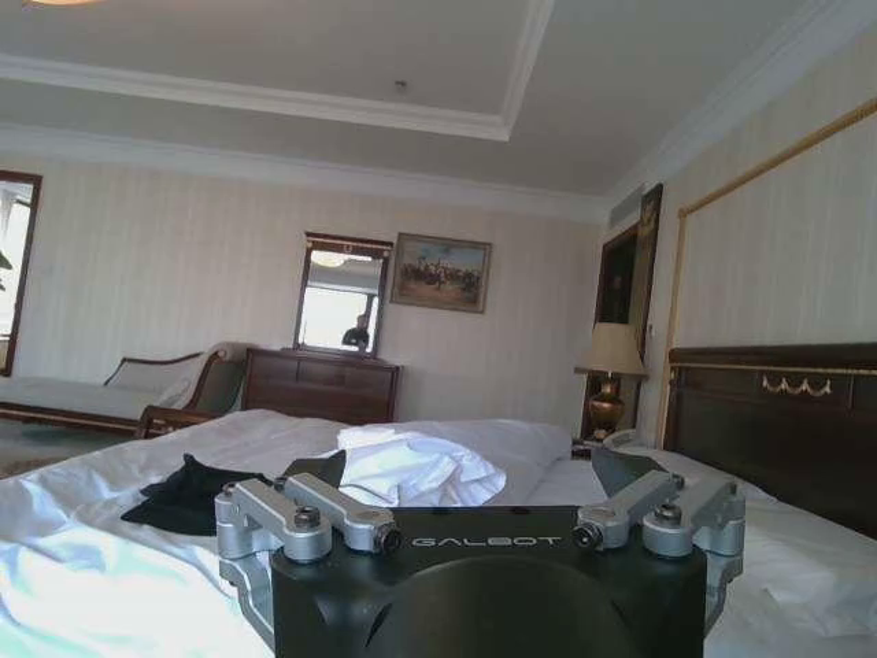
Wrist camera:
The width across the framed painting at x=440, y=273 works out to 0.75 metres.
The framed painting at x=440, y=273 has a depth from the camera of 4.45 metres.
